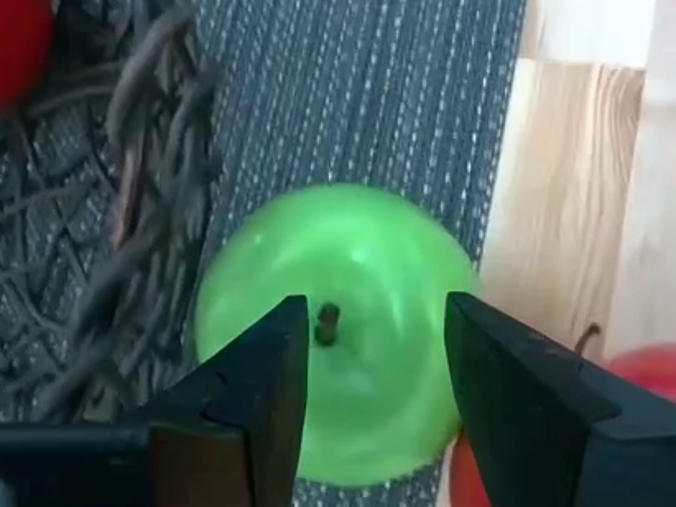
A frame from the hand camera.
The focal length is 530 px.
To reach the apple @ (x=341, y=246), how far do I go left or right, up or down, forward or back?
Approximately 0 in to the left, 0 in up and 1 in forward.

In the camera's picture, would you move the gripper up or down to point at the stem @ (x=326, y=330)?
Shift down.

